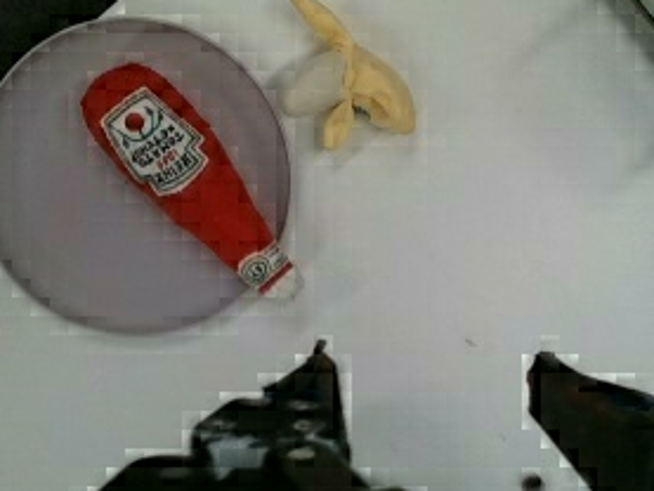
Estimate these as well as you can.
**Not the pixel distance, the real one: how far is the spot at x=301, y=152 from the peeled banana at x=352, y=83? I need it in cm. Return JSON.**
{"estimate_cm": 6.8}

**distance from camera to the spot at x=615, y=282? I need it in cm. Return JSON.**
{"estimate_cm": 60.5}

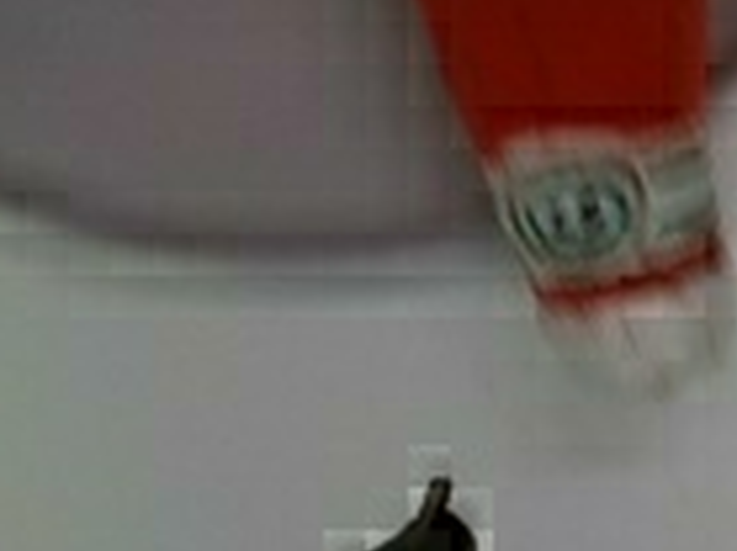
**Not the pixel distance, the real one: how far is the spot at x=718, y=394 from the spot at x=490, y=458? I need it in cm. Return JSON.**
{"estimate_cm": 4.2}

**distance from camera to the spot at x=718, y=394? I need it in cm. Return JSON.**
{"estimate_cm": 28.7}

